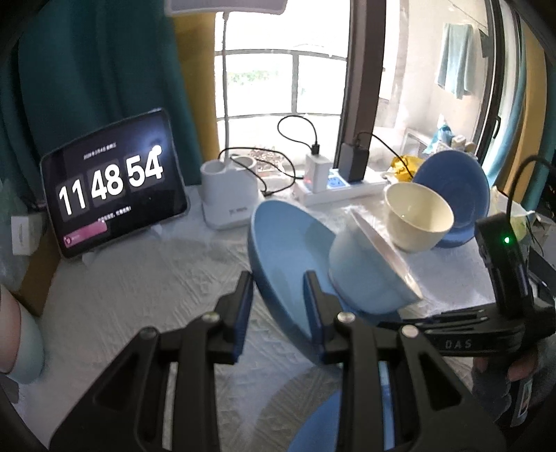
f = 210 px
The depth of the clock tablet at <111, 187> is 25 cm.
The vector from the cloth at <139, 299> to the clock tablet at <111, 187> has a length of 17 cm.
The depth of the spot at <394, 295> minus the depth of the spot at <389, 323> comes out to -4 cm.
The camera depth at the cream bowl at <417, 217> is 31 cm.
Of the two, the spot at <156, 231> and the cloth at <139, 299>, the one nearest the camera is the cloth at <139, 299>.
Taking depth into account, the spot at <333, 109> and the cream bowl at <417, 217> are 193 cm apart.
